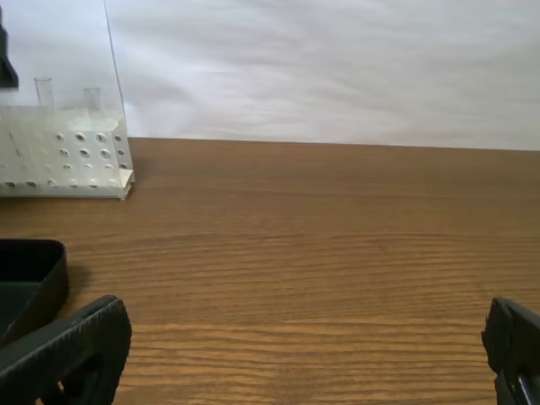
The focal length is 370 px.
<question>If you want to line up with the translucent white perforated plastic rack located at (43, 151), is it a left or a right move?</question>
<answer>left</answer>
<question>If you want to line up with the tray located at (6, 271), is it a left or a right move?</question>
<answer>left</answer>
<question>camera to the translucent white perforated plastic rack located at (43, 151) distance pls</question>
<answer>40.5 centimetres</answer>
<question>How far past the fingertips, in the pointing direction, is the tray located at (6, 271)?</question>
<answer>14.3 centimetres</answer>
